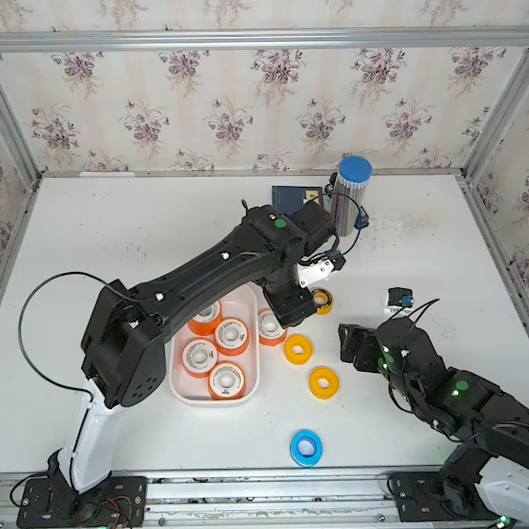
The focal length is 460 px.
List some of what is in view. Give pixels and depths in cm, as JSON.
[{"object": "aluminium base rail", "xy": [303, 519], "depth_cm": 73.9}, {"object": "blue sealing tape roll", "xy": [306, 448], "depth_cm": 80.3}]
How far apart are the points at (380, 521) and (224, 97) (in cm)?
90.0
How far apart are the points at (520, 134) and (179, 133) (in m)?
0.826
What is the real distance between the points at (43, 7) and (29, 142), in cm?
37.2
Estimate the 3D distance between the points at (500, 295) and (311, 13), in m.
0.740
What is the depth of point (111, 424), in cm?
57.4
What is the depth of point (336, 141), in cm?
122.1
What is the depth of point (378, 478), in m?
0.800
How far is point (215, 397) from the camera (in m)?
0.844
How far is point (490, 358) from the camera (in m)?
0.916
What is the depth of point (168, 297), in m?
0.517
